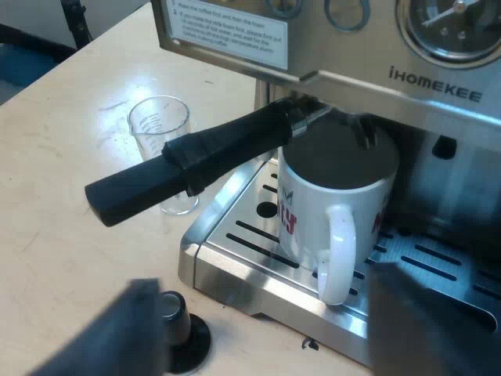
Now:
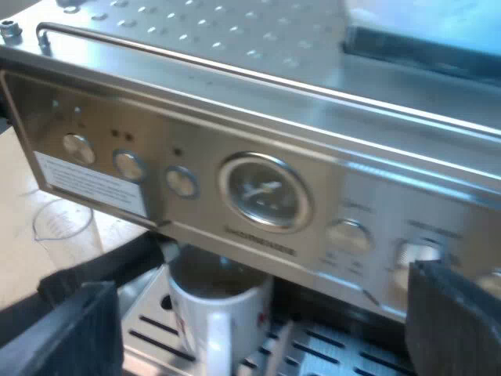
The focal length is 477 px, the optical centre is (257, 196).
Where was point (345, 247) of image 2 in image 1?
out of view
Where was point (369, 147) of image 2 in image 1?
out of view
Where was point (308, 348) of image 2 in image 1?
[419, 262]
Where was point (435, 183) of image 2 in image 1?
out of view
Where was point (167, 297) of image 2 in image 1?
[263, 203]
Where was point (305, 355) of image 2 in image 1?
[417, 269]
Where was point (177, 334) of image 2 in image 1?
[276, 239]
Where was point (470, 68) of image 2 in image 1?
out of view
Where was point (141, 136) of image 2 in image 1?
out of view
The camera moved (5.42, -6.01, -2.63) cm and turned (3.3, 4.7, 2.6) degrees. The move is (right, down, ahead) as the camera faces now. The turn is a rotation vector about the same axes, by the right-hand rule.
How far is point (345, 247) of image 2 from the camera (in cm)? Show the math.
Same point in image 1: out of view, so can't triangulate
Estimated depth ~ 21.4 cm
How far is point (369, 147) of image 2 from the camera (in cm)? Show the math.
Same point in image 1: out of view, so can't triangulate
Estimated depth ~ 17.6 cm
